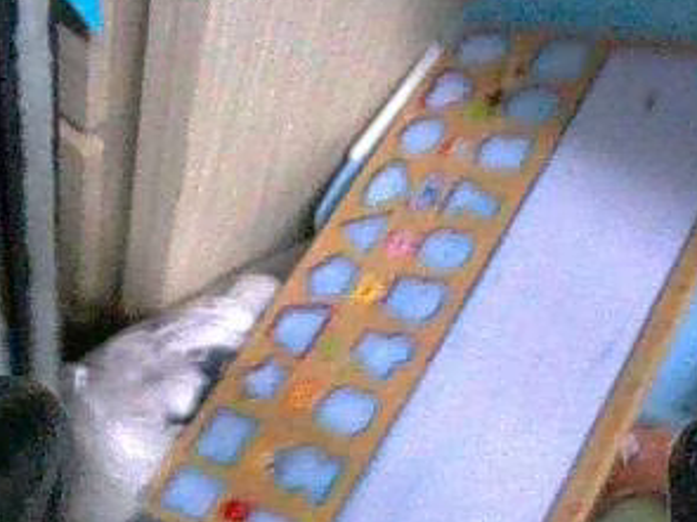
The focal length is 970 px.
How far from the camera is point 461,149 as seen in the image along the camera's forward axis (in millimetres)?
530

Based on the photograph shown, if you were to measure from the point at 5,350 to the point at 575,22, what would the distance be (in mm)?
381

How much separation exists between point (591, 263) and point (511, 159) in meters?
0.081

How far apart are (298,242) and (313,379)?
129 mm

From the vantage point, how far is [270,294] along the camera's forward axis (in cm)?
50.8

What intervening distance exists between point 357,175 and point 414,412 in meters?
0.155

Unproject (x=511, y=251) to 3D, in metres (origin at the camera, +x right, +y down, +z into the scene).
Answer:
(0.080, -0.004, 0.481)

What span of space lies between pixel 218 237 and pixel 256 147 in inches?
2.18

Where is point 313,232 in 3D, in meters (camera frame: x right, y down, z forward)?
(-0.022, -0.016, 0.584)

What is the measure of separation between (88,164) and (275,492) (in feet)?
0.575

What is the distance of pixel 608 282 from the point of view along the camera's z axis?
0.456 meters

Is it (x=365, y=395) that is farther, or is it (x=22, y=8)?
(x=365, y=395)

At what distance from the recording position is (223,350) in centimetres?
48.1

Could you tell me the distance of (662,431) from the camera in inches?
16.21

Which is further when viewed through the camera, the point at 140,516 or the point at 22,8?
the point at 140,516

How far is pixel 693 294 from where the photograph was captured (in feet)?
1.447

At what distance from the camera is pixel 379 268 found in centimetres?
49.8

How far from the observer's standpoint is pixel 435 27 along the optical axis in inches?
22.17

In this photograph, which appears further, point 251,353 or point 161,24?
point 251,353

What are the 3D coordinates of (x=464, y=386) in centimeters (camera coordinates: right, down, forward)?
(5.3, 5.9, 44.5)

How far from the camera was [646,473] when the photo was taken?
407 mm

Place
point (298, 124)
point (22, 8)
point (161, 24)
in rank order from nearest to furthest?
1. point (22, 8)
2. point (161, 24)
3. point (298, 124)

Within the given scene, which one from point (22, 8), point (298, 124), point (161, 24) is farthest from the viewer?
point (298, 124)
